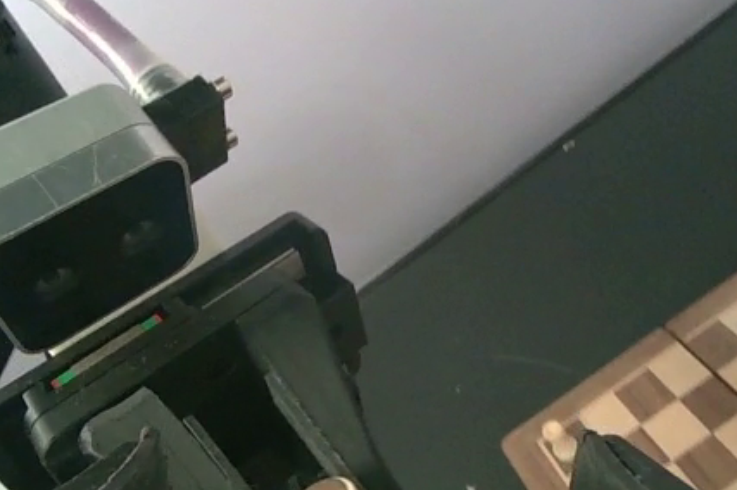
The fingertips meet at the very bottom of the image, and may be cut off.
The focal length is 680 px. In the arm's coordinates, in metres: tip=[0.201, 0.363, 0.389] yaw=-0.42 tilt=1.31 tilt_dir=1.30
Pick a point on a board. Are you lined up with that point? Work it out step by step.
Board: at (732, 399)
Spot straight below the gripper: below the image
Gap right in the image ≈ 0.066 m
Gap up in the image ≈ 0.196 m
Image right, in the arm's axes = (cos(yaw), sin(yaw)) = (cos(-0.42), sin(-0.42)) = (0.913, -0.408)
Image up, in the arm's axes = (-sin(yaw), cos(yaw)) = (0.408, 0.913)
Move = gap right × image right + gap up × image up = 0.066 × (0.913, -0.408) + 0.196 × (0.408, 0.913) = (0.140, 0.152) m
Goal = tip + move = (0.201, 0.363) + (0.140, 0.152) = (0.341, 0.515) m
Length of the move = √(0.140² + 0.152²) = 0.207 m
Lined up (within 0.02 m)? 0.207 ≥ 0.02, so no
